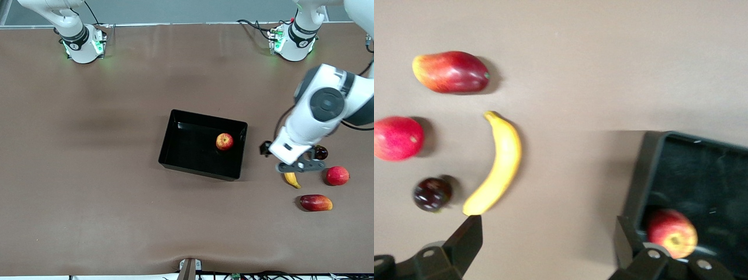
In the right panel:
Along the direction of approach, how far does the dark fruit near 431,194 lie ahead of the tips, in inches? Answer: Approximately 8.1 inches.
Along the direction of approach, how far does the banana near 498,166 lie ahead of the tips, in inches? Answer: Approximately 8.2 inches.
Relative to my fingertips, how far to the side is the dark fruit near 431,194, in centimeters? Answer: Maybe 20.9 centimeters left.
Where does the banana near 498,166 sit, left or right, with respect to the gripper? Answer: Looks like left.
